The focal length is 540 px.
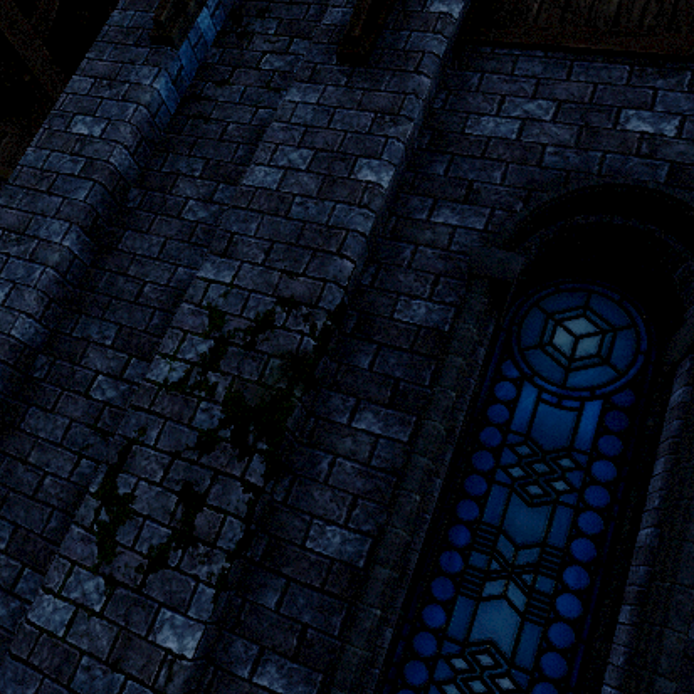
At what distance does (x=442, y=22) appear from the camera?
4.14 meters

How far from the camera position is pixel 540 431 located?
3.47m

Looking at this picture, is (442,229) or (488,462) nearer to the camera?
(488,462)

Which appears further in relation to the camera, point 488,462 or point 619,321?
point 619,321

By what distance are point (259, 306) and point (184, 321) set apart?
1.62 ft

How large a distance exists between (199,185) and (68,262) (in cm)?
114

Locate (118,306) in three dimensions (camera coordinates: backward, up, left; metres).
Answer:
(-3.85, 0.28, 1.66)

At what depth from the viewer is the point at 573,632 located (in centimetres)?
293

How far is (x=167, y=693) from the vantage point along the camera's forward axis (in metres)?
2.41

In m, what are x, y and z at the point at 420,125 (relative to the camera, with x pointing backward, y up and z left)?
(-4.02, 1.50, -0.50)

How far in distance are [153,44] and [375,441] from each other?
3710mm

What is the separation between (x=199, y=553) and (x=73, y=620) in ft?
2.54

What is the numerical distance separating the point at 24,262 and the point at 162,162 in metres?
1.34

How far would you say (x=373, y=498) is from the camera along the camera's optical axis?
2980 mm

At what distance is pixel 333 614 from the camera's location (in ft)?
8.95

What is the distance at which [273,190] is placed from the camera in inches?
146

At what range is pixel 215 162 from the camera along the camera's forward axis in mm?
4315

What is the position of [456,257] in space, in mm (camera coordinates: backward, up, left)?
(-3607, 543, -686)

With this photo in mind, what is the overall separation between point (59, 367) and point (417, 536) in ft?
8.93

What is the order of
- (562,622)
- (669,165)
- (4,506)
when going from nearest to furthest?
1. (562,622)
2. (4,506)
3. (669,165)

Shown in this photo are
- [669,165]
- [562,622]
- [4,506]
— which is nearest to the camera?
[562,622]

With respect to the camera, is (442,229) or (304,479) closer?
(304,479)

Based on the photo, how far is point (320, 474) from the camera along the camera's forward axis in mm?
3085
